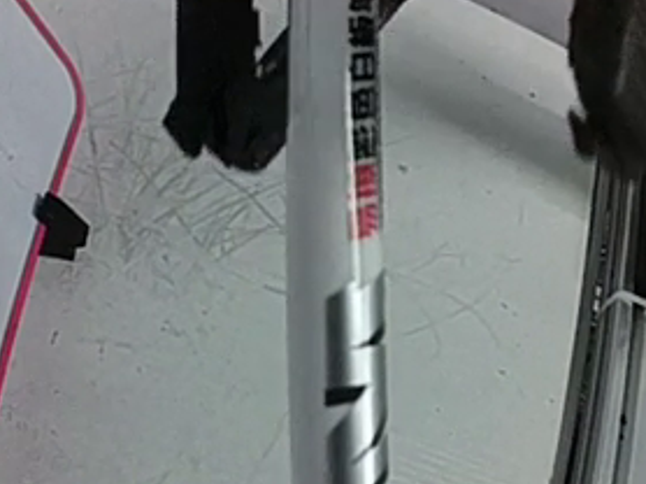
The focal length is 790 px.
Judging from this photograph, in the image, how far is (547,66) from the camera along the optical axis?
0.61m

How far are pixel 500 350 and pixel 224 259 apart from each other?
0.518 feet

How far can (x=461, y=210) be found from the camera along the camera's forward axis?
481mm

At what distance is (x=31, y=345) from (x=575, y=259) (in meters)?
0.33

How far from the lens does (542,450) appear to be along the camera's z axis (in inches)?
15.48

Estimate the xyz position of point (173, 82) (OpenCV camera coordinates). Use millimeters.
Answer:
(-93, -99, 478)

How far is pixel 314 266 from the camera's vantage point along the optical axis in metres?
0.08

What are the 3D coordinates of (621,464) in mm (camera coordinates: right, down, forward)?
(158, 117, 388)

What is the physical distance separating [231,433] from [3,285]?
0.402ft

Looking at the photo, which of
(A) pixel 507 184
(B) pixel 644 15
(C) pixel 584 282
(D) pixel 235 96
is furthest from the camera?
(A) pixel 507 184

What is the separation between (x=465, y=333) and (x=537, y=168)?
0.16 meters

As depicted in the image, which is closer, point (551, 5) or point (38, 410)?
point (38, 410)

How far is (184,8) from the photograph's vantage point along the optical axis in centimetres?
10.0

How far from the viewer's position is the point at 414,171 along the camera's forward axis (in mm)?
490

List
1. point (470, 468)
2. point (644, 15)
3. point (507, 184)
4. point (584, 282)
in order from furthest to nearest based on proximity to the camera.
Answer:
1. point (507, 184)
2. point (584, 282)
3. point (470, 468)
4. point (644, 15)

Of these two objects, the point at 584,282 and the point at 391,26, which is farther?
the point at 391,26

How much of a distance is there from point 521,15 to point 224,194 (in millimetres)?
350

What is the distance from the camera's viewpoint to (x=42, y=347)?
35.2 cm

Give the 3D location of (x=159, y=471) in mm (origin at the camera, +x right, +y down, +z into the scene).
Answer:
(-73, 100, 333)

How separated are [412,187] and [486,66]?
0.16 meters

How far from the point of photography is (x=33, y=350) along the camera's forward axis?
0.35 metres

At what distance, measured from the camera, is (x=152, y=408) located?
350 mm

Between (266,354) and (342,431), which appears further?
(266,354)
